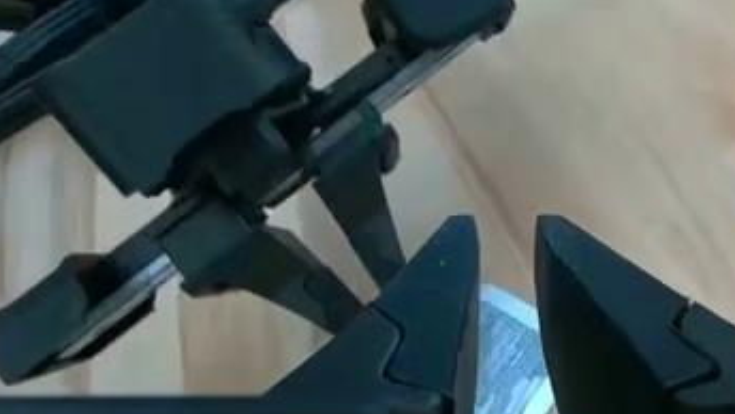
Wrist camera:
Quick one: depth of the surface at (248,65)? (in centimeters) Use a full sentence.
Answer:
The distance between the lens and the surface at (248,65) is 16.4 centimetres.
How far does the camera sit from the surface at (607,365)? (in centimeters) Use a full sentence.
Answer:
The camera sees the surface at (607,365) at a depth of 7.8 centimetres.
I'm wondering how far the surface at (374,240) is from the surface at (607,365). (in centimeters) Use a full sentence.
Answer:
As the crow flies, the surface at (607,365) to the surface at (374,240) is 14.2 centimetres.
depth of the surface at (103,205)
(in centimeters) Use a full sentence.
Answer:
By my estimate, the surface at (103,205) is 39.1 centimetres from the camera.
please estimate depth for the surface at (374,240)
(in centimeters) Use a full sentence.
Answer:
Looking through the camera, the surface at (374,240) is about 21.7 centimetres away.
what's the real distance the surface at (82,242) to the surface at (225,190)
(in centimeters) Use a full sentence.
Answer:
As the crow flies, the surface at (82,242) to the surface at (225,190) is 20.2 centimetres.
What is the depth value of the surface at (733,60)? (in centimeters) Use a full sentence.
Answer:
The z-distance from the camera to the surface at (733,60) is 25.3 centimetres.
